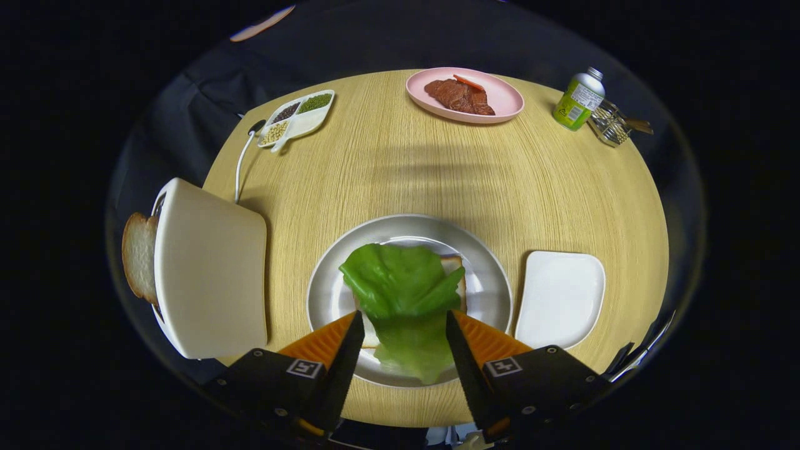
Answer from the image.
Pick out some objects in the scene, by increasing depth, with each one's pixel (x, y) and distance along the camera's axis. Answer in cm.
- white divided dish: [563, 294], 18.2 cm
- round metal plate: [489, 299], 18.9 cm
- bread slice: [450, 264], 19.4 cm
- brown meat slice: [454, 95], 24.5 cm
- pink oval plate: [506, 100], 26.4 cm
- white divided dish: [300, 124], 28.0 cm

